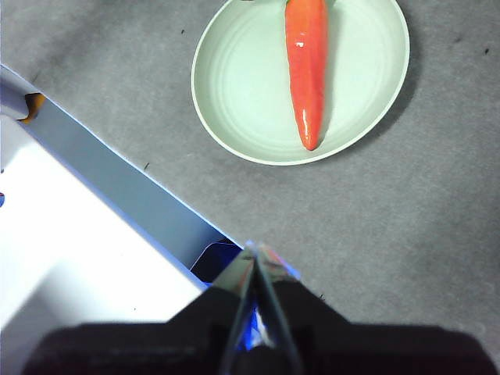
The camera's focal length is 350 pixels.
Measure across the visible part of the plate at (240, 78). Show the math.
Physical size: about 19.3 cm
Edges: (191, 82), (402, 82)
Apparent size = 402 - 191 = 211 px
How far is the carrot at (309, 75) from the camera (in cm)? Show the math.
Physical size: about 3.1 cm
Edges: (290, 75), (324, 75)
Apparent size = 324 - 290 = 34 px
Distance = focal length * physical size / apparent size = 350 * 3.1 / 34 = 31.9 cm
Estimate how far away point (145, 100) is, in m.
0.394
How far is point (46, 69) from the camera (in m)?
0.456
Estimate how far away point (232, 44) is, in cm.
37.3
